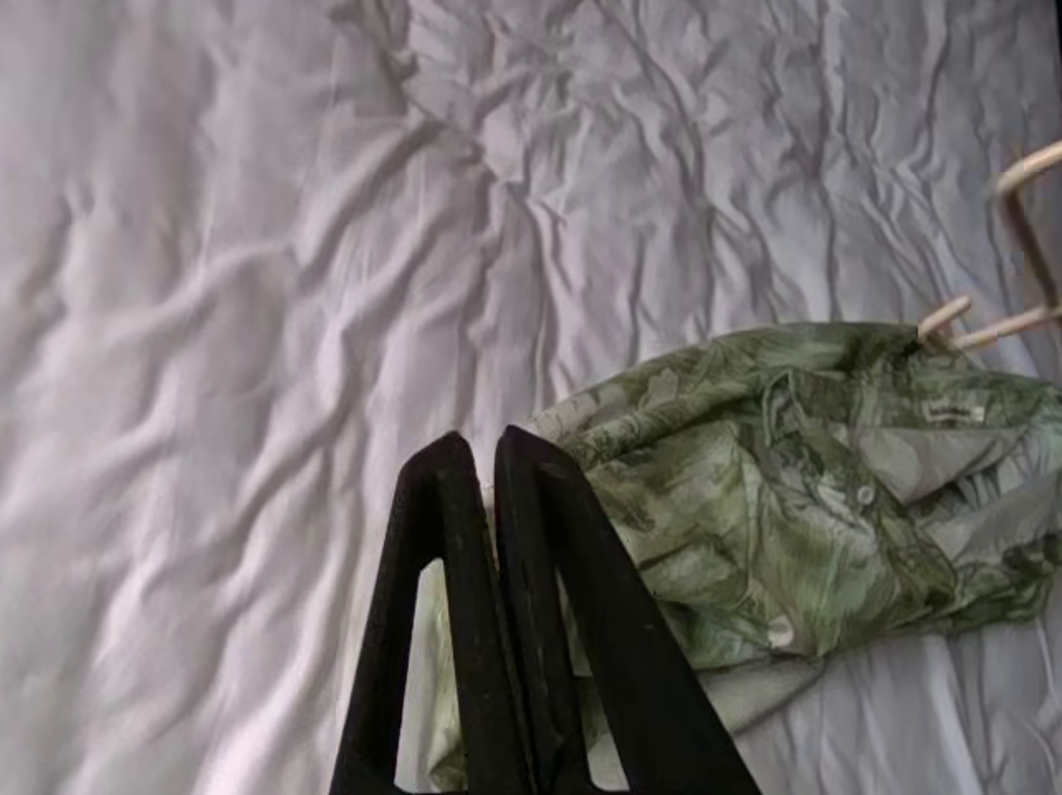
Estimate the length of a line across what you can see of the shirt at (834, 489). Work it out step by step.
Real size ≈ 22.4 cm
Edge pixels: (773, 327), (888, 632)
Size in the image = √((888 − 773)² + (632 − 327)²) = 326 px
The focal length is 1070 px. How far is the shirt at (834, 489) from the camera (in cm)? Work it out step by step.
Depth = focal length × real size / size in the image = 1070 × 22.4 / 326 = 73.5 cm
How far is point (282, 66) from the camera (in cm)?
66.0
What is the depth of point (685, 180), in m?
0.79
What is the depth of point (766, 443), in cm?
68.6
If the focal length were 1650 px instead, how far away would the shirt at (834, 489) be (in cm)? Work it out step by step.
Depth = focal length × real size / size in the image = 1650 × 22.4 / 326 = 113.4 cm
